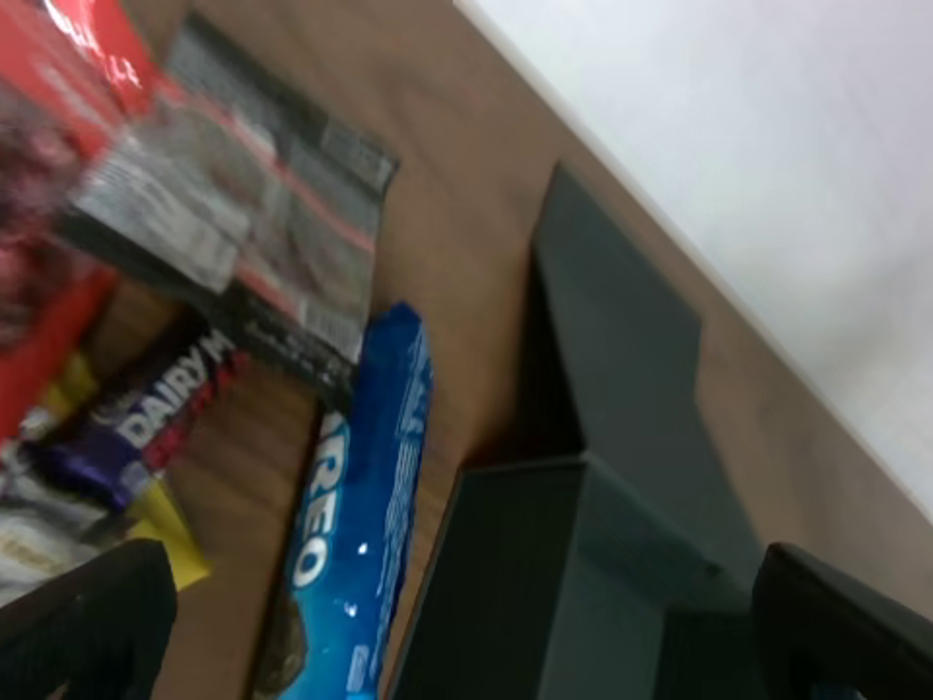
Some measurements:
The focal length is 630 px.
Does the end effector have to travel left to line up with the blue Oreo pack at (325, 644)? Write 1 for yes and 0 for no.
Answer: 1
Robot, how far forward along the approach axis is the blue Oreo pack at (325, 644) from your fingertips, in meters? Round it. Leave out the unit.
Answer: 0.08
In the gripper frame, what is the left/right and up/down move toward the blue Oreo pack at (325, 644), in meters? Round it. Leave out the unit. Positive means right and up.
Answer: -0.05, -0.11
